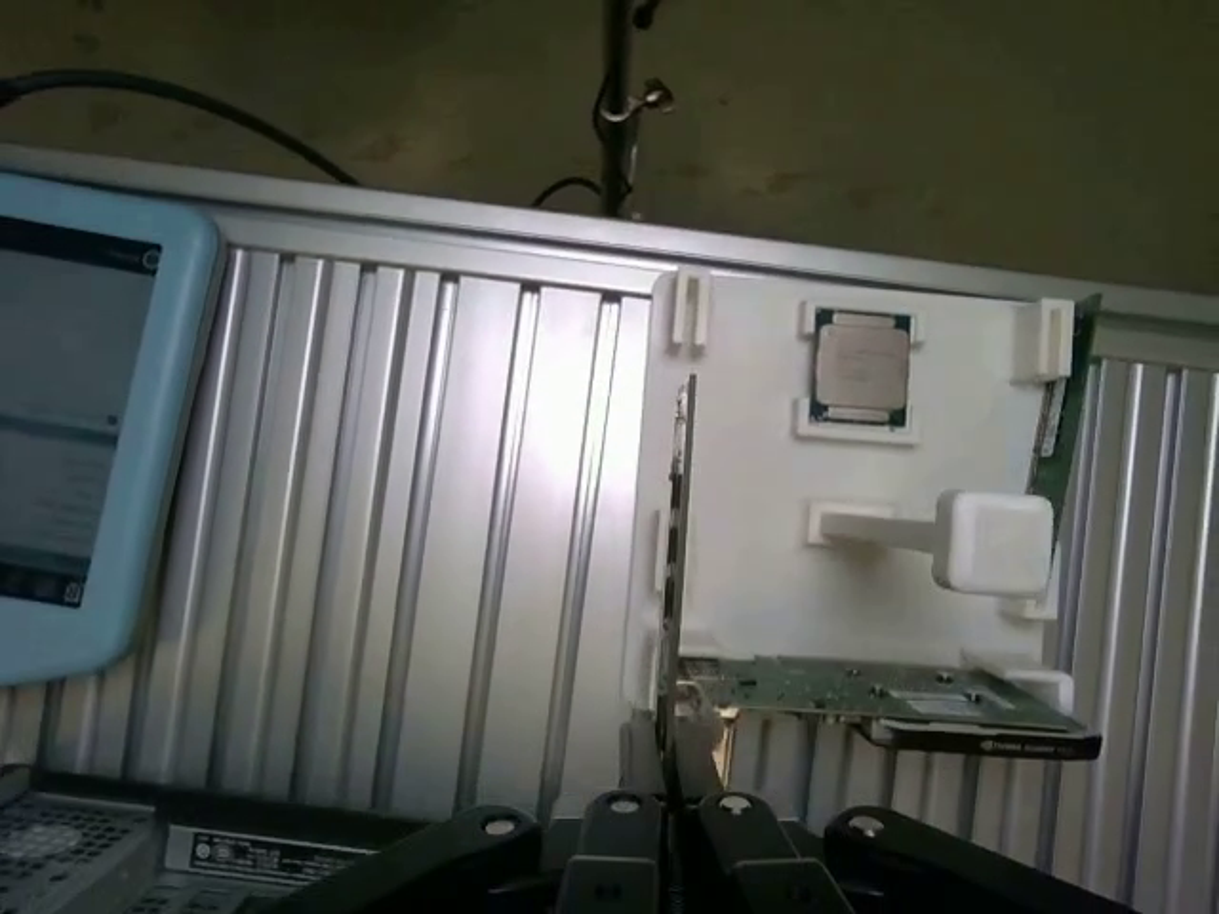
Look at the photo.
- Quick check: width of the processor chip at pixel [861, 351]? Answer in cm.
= 4.3
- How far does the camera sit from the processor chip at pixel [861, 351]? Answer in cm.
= 34.2
